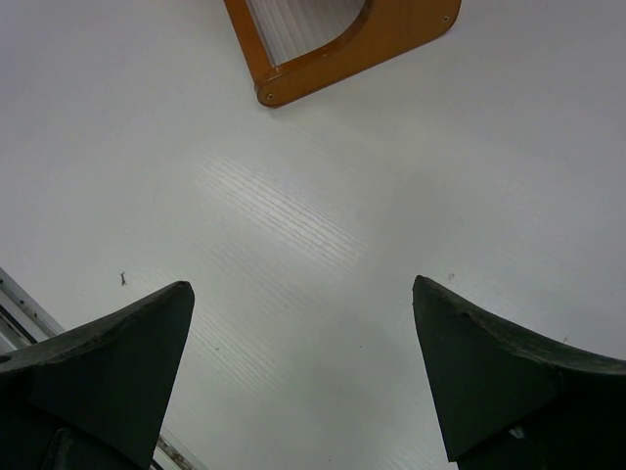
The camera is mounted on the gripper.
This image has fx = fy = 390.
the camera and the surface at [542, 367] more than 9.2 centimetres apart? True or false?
false

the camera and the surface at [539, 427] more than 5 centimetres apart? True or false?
true

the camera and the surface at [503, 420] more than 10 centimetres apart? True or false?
false

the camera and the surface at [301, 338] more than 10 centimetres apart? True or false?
true

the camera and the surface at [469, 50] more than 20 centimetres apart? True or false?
true

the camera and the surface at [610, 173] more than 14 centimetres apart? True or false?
true

